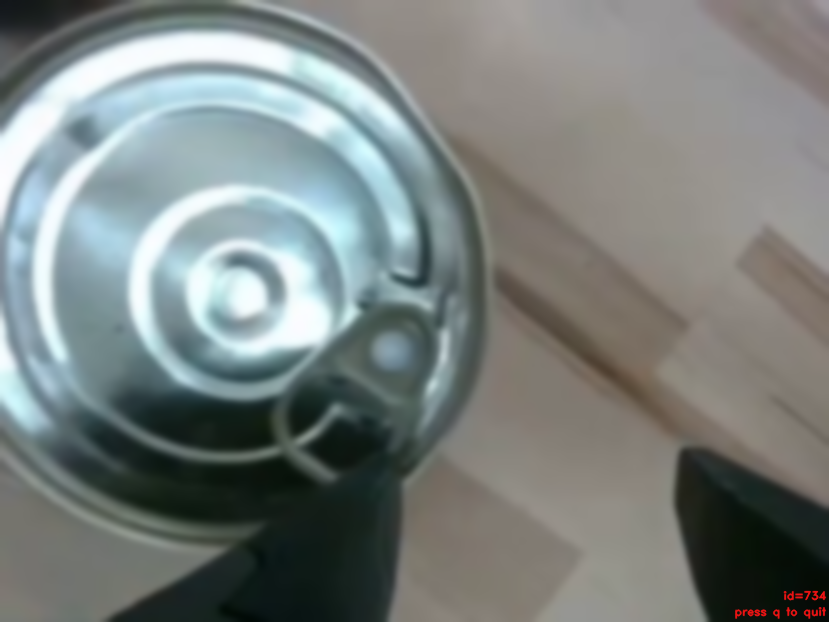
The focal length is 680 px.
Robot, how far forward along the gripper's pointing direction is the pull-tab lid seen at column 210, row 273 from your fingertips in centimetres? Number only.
4.5
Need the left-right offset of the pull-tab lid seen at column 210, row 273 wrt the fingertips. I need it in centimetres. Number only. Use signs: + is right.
-6.9
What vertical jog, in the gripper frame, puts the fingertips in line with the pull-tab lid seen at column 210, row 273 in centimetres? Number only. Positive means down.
-2.5
